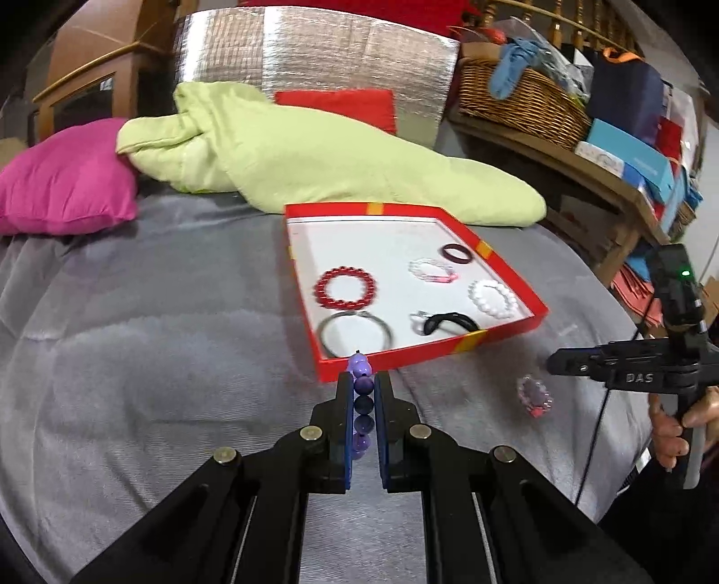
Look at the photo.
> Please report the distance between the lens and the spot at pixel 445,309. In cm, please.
28.2 centimeters
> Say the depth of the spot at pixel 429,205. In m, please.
0.436 meters
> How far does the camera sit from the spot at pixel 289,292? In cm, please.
27.6 centimeters
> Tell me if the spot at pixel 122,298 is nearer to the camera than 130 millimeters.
no
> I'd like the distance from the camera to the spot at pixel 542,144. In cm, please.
54.8 centimeters
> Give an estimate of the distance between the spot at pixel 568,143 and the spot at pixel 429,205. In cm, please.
66.5 centimeters
